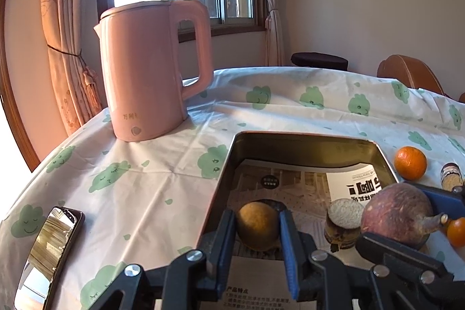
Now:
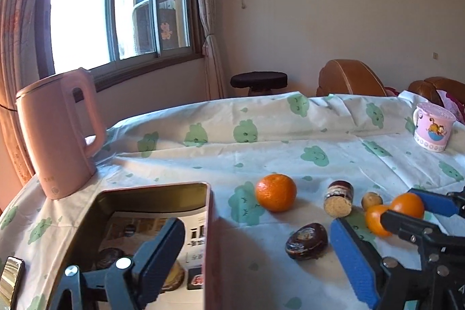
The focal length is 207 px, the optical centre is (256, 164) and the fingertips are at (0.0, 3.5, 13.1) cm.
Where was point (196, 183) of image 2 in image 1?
[361, 140]
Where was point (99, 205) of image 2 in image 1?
[236, 147]
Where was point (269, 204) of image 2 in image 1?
[411, 171]
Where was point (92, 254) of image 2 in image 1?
[220, 207]
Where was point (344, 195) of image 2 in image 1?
[459, 174]
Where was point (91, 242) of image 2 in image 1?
[225, 193]
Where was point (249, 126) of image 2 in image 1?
[362, 100]
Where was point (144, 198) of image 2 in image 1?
[287, 147]
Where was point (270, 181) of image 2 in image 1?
[409, 151]
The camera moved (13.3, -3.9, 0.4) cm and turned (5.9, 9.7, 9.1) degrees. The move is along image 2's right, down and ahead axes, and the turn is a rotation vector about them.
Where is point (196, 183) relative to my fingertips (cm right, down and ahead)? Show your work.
In image 1: (361, 140)
Lens distortion: too large to triangulate
Depth by eye ≈ 20.7 cm
Right of the camera ≈ -6.2 cm
Down from the camera ≈ 2.0 cm
From the fingertips = (right, down, depth) − fingertips = (-6.2, 2.0, 20.7) − (0.0, 3.5, 13.1) = (-6.2, -1.5, 7.6) cm
Between the fingers? no
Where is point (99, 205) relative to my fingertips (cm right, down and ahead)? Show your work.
In image 1: (236, 147)
Lens distortion: too large to triangulate
Depth by eye ≈ 19.0 cm
Right of the camera ≈ -18.8 cm
Down from the camera ≈ 4.9 cm
From the fingertips = (right, down, depth) − fingertips = (-18.8, 4.9, 19.0) − (0.0, 3.5, 13.1) = (-18.8, 1.4, 5.9) cm
Between the fingers? no
